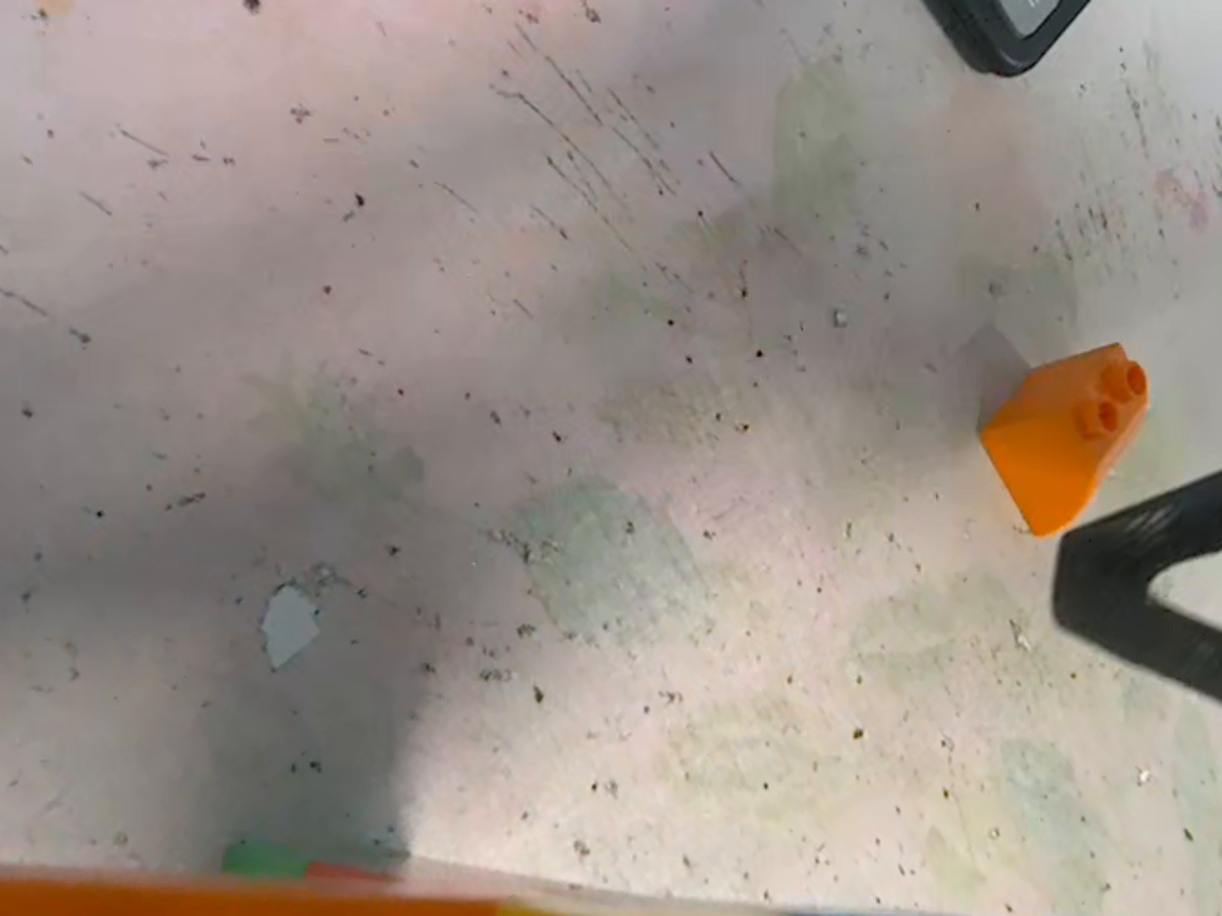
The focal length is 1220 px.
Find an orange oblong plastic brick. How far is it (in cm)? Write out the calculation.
Pixel: (1060, 430)
Edge pixels: (1012, 497), (1127, 355)
Size in pixels = sqrt((1127 - 1012)^2 + (497 - 355)^2) = 183 px
Actual size: about 4.4 cm
Distance = focal length * actual size / size in pixels = 1220 * 4.4 / 183 = 29.3 cm
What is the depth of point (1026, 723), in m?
0.30
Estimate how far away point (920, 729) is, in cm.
28.5
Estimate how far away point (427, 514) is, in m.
0.22
